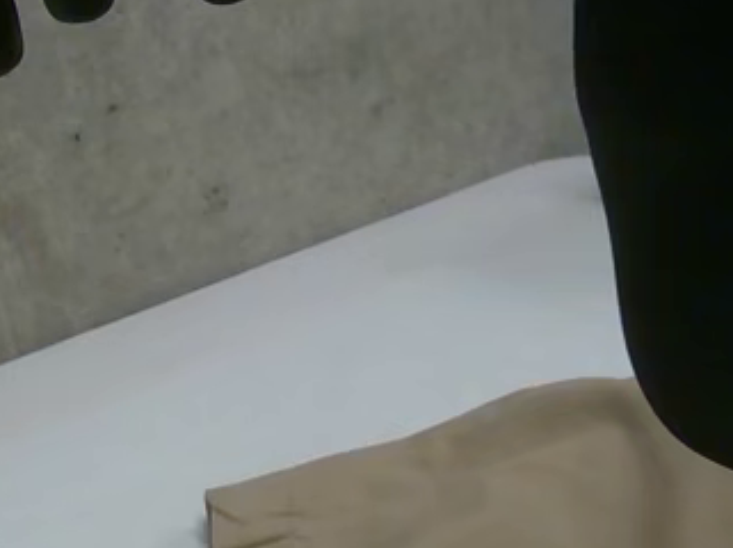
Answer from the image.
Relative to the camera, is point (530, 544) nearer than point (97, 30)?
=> Yes.
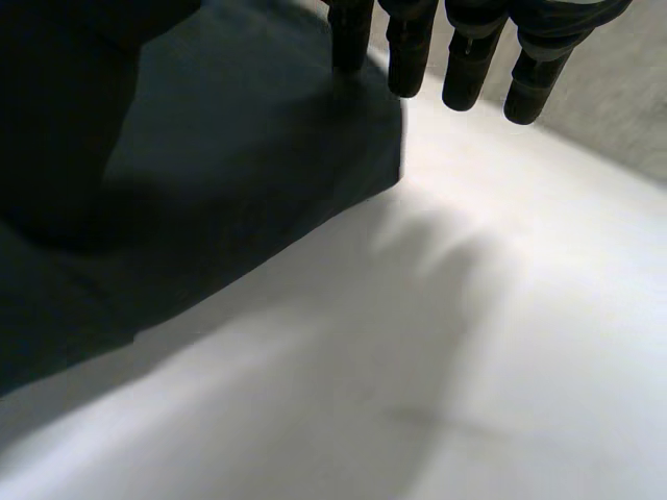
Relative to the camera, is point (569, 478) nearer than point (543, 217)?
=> Yes.
